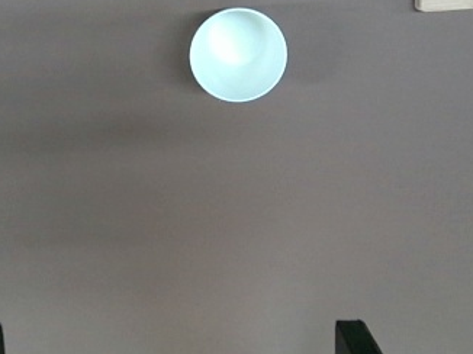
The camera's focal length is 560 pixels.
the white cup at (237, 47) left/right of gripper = Right.
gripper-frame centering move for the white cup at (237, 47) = Right 4.2 cm; up 9.0 cm.
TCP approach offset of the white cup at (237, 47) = 35.6 cm.
